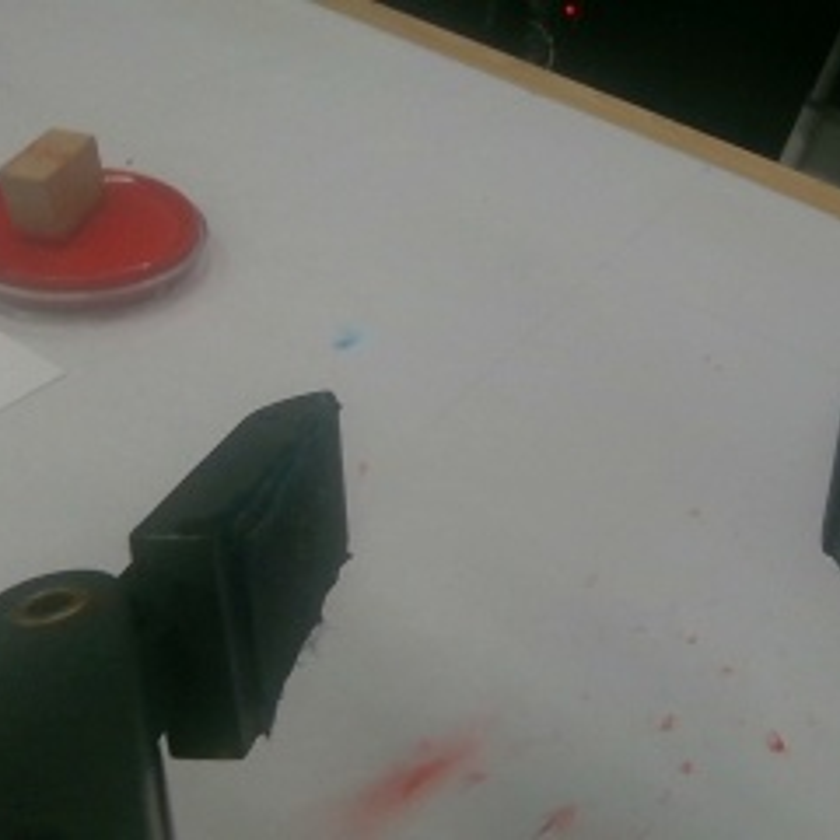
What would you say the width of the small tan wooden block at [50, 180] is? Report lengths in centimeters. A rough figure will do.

3cm.

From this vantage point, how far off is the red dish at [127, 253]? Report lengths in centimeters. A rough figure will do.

25cm.

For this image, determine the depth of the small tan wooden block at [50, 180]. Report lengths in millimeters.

240mm.

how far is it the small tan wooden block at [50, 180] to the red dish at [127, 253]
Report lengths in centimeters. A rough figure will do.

3cm.

